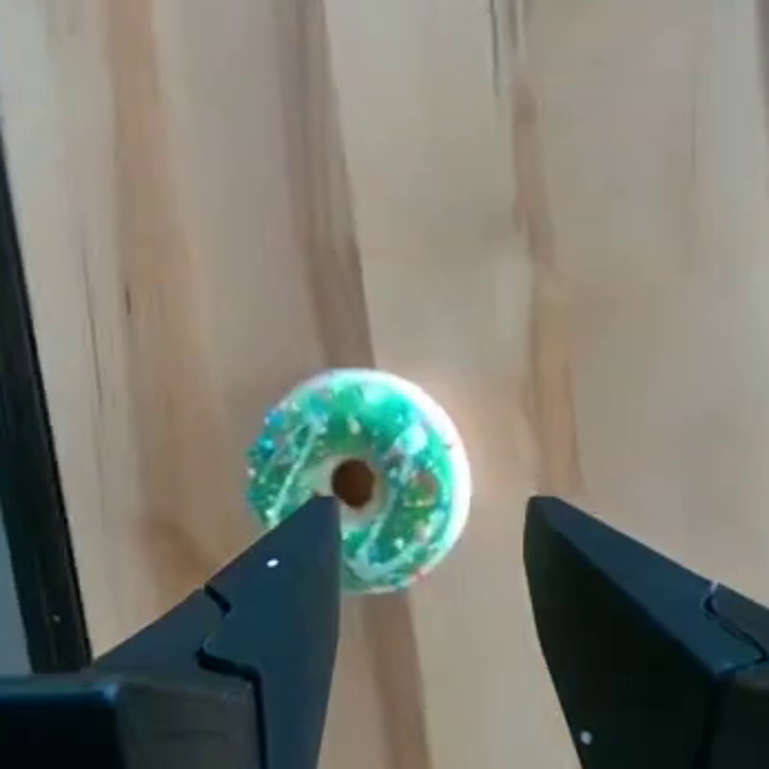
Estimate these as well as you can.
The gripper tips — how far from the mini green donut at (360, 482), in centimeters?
It's 5.7 centimeters.
